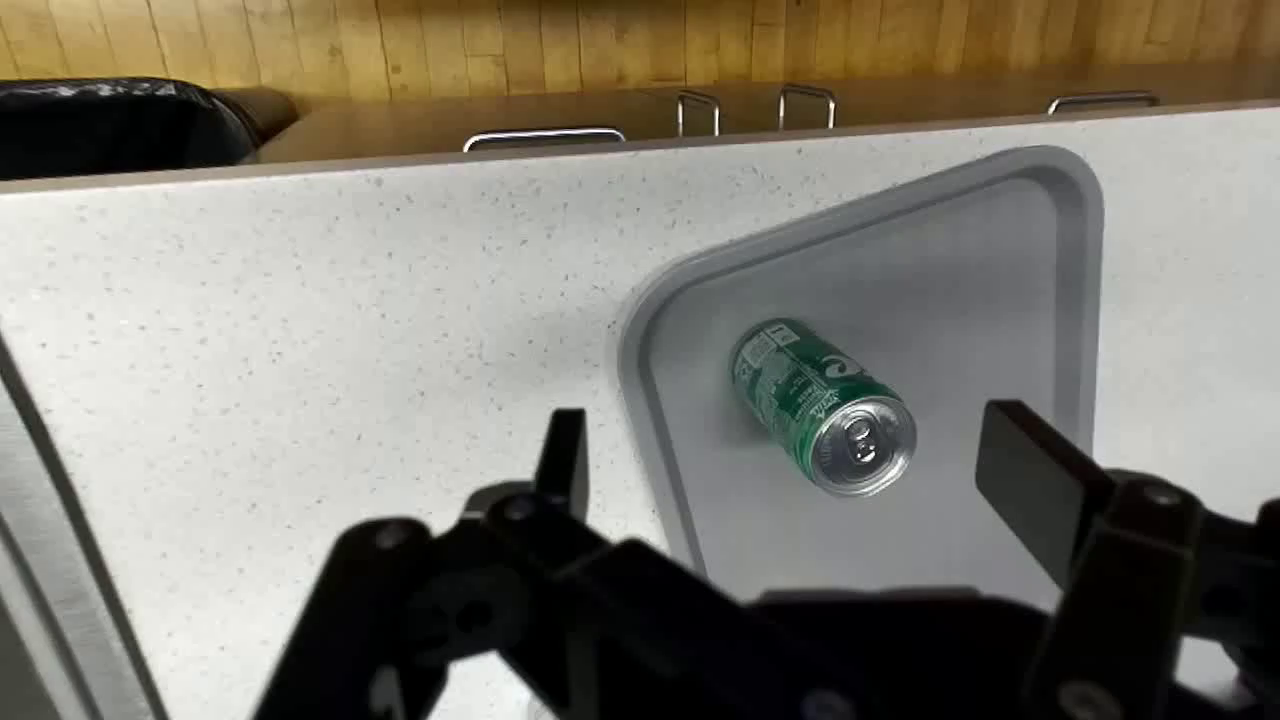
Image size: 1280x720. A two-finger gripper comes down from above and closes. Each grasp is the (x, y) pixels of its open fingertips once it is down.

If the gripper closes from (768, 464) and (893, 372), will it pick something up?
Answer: Yes

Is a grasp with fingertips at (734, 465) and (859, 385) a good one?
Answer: No

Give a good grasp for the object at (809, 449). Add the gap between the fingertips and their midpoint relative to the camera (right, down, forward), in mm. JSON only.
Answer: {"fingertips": [[775, 472], [887, 361]], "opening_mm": 78, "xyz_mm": [91, 33, 361]}

